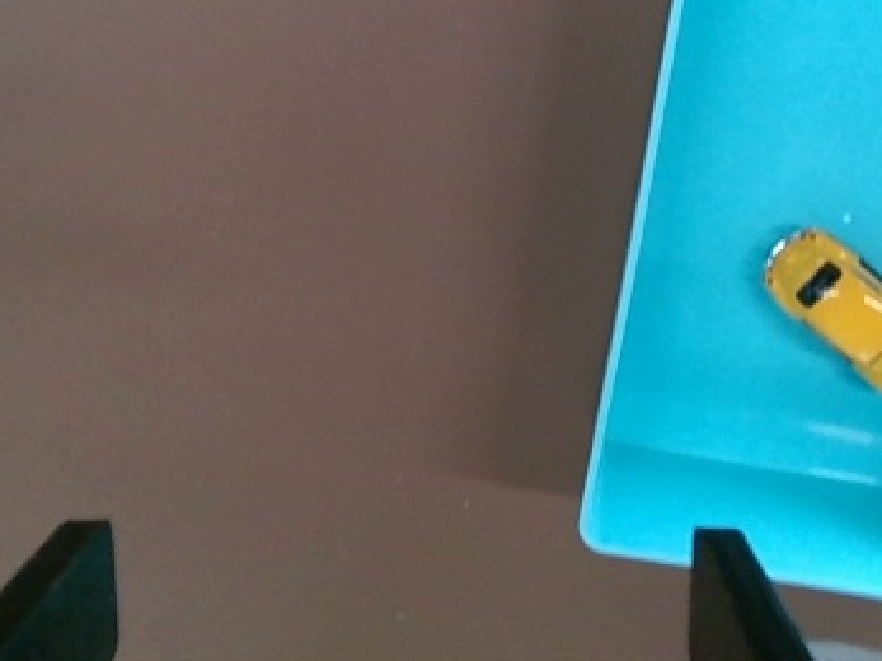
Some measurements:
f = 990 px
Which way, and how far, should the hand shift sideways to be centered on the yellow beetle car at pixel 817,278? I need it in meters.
0.189 to the right
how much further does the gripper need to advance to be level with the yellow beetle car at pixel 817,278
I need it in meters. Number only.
0.337
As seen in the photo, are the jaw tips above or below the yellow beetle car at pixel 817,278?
below
